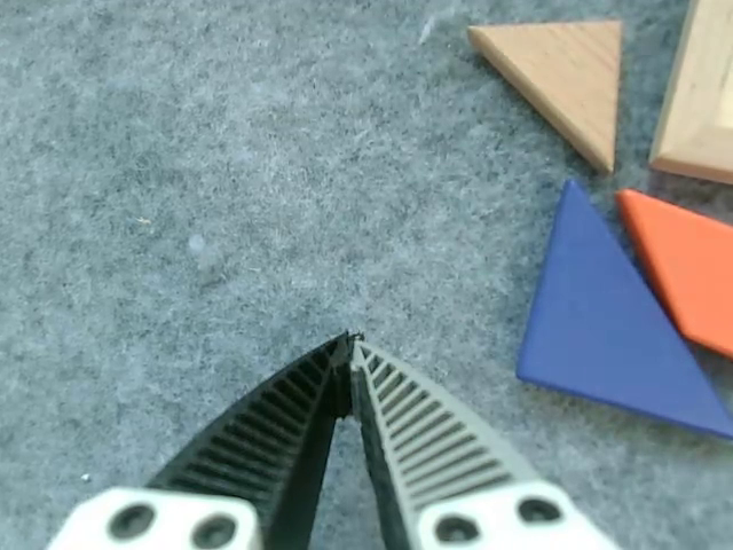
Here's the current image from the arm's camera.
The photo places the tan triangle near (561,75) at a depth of 119 mm.
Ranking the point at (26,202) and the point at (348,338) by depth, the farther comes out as the point at (26,202).
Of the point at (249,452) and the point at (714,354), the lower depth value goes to the point at (249,452).
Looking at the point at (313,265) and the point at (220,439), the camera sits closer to the point at (220,439).
